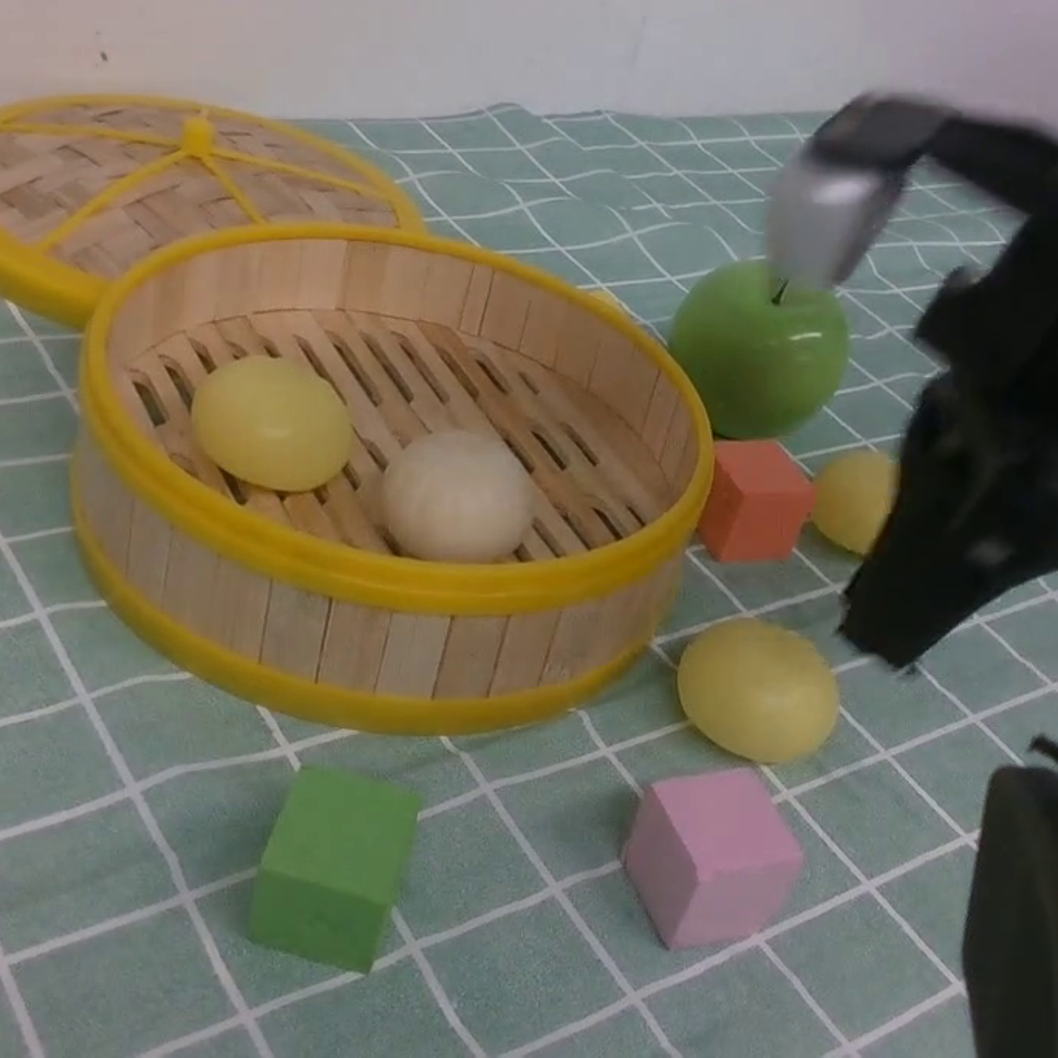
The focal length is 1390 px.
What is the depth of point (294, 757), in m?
0.416
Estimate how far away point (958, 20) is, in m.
1.081
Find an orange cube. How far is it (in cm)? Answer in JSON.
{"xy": [764, 495], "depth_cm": 53.9}
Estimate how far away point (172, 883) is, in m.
0.370
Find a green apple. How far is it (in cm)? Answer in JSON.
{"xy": [758, 348], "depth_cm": 60.1}
